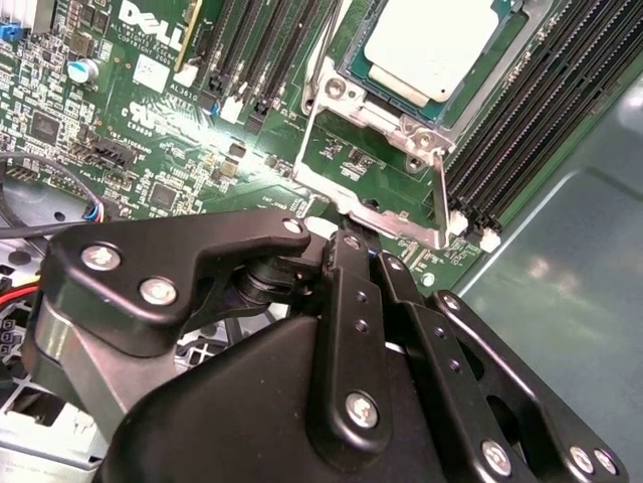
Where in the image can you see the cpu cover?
[392, 224]

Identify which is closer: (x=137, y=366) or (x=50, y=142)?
(x=137, y=366)

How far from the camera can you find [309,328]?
0.283ft

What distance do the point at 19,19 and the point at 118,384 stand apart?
6.38 inches

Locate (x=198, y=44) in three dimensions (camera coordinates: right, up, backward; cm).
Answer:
(-4.5, 7.2, -14.6)

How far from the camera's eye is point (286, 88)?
17.2cm

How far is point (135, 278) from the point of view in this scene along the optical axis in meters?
0.070

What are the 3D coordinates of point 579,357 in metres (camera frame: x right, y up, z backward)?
(0.096, -0.044, -0.145)

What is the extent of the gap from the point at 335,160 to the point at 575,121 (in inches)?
4.35

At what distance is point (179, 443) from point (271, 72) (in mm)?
151

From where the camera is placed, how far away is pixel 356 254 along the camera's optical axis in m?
0.124

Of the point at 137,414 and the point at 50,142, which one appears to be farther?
the point at 50,142

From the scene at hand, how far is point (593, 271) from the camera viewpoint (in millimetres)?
155

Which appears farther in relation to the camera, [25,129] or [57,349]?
[25,129]

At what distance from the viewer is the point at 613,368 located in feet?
0.435

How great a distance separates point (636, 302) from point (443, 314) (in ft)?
0.245

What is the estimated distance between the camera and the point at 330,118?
0.587 feet

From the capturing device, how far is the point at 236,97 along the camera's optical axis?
0.160m
